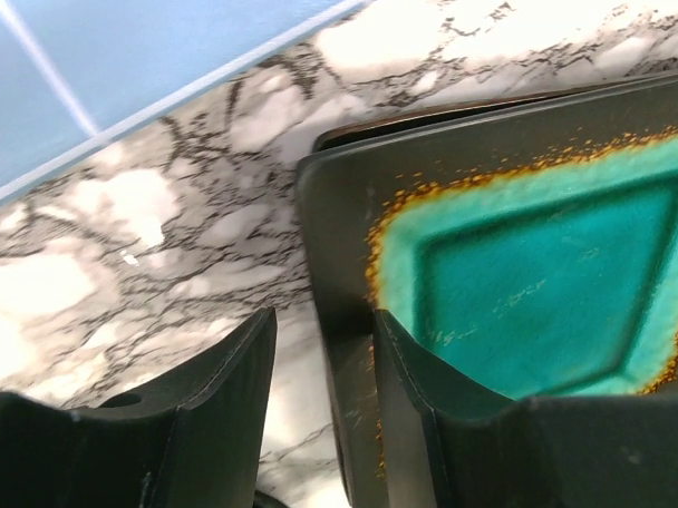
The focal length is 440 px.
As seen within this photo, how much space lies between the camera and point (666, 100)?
0.496 feet

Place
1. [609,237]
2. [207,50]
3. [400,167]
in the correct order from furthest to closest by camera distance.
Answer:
[609,237] → [400,167] → [207,50]

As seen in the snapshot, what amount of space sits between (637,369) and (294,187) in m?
0.212

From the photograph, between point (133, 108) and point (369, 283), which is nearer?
point (133, 108)

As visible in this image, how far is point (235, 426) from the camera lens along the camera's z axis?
0.296 feet

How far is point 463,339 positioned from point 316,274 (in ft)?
0.255

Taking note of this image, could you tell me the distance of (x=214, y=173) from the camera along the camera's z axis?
0.141 metres

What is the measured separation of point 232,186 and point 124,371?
0.089 metres

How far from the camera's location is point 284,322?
18.1 centimetres

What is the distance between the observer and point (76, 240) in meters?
0.139

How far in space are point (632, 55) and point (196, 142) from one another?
16.1cm

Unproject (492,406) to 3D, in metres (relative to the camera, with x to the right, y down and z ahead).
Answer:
(0.025, 0.025, 0.069)

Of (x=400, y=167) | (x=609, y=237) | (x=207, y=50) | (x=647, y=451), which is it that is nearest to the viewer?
(x=647, y=451)

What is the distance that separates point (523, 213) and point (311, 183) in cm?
8.2

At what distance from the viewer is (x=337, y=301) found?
0.507ft

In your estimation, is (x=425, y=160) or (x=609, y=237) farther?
(x=609, y=237)

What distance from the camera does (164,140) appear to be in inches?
5.19

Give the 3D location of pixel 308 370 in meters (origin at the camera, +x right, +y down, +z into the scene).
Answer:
(-0.014, 0.053, 0.199)

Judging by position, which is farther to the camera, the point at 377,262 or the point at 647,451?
the point at 377,262

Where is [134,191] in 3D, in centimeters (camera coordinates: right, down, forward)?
(-6.4, -2.0, 13.7)

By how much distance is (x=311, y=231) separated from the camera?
5.53 inches

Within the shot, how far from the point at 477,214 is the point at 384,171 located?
0.041m

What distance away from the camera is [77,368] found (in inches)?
6.46
